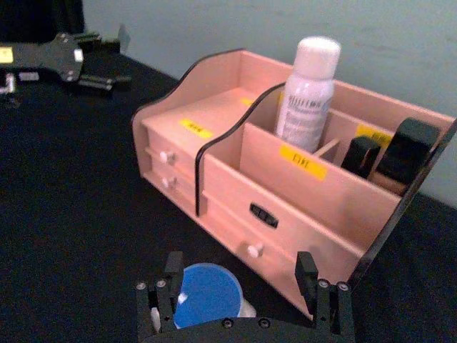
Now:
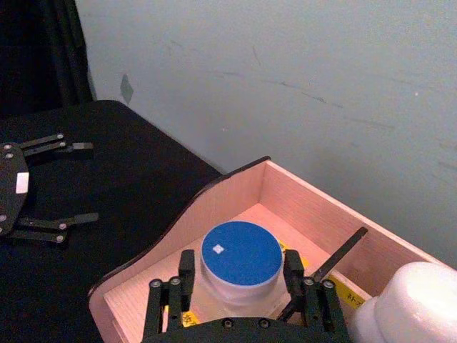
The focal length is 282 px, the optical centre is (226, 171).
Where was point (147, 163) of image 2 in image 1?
[148, 89]
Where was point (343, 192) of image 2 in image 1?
hidden
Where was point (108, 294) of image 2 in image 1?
[144, 120]
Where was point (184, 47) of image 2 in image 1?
out of view
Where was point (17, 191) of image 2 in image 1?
[76, 60]
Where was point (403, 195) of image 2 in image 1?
[335, 74]
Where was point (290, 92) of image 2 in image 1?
[258, 12]
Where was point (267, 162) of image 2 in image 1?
[242, 52]
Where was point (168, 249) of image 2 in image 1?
[179, 101]
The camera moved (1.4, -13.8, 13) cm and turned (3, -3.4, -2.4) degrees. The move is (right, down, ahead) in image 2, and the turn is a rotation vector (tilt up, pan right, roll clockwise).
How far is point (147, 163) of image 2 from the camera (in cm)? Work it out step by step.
Same point in image 1: (148, 89)
Lens distortion: small
Without the rotation = (148, 89) rotated by (-3, 3.4, 2.4) degrees = (170, 103)
Parallax in y = 103 - 163 = -60 px
Pixels from centre = 103 - 171 = -68 px
Depth = (focal length × move down - pixels from centre × move ahead) / parallax = (282 × (-13.8) - (-68) × 13) / (-60) = (-3891.6 - (-884)) / (-60) = -3007.6 / (-60) = 50.1 cm
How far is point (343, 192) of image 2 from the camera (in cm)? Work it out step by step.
Same point in image 1: hidden, so can't triangulate
Depth ≈ 33.2 cm
